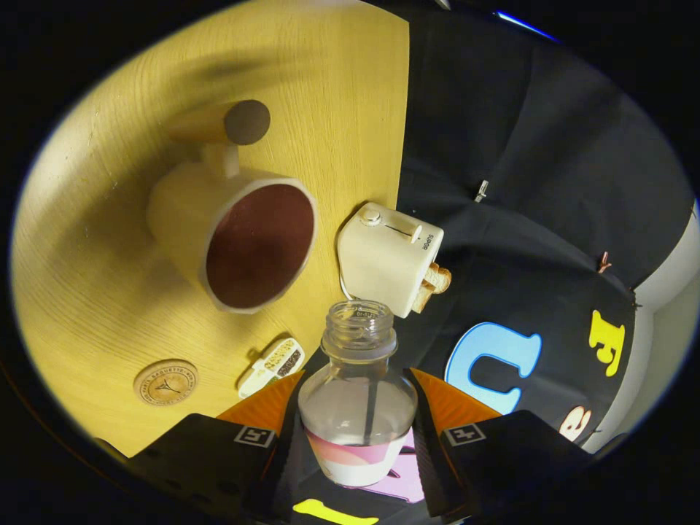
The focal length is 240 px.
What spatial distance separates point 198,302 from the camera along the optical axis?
20.4 cm

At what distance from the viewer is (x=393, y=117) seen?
1.243 feet

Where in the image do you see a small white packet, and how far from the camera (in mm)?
[272,365], 348 mm

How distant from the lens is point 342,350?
9.4cm

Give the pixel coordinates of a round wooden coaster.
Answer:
(165,383)

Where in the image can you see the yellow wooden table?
[100, 277]

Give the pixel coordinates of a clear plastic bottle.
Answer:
(358, 397)

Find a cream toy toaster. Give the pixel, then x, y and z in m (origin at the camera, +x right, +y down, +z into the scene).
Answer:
[391, 257], at (0.064, -0.010, 0.360)

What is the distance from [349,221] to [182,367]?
0.350m

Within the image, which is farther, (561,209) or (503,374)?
(561,209)

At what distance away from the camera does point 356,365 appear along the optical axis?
0.094 meters

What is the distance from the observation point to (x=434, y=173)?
0.940m

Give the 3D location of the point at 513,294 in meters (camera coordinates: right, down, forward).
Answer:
(0.547, 0.120, 0.660)

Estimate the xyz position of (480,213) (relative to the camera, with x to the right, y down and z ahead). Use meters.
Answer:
(0.548, -0.246, 0.889)

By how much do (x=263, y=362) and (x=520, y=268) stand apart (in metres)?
0.882

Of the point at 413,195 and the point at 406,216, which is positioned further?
the point at 413,195

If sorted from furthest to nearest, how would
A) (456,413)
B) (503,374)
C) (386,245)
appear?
(503,374)
(386,245)
(456,413)

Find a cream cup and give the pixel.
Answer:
(231, 236)

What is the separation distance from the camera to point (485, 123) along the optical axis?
63.4cm

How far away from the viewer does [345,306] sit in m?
0.104

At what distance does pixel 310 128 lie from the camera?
0.751 ft

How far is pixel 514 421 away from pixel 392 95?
19.74 inches

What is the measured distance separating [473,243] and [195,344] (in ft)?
3.016
